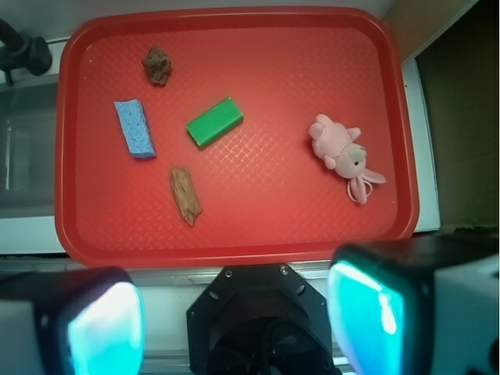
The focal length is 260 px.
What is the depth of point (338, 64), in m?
0.316
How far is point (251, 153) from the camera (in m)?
0.306
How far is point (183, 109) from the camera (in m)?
0.310
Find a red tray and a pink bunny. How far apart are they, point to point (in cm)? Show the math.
Red tray: pixel (234, 254), depth ~ 28.3 cm
Pink bunny: pixel (341, 148), depth ~ 28.0 cm
Difference in the image plane ~ 16.5 cm
Depth difference = 28.3 - 28.0 = 0.3 cm
Straight-line distance = sqrt(difference in the image plane**2 + depth difference**2) = sqrt(16.5**2 + 0.3**2) = 16.5 cm
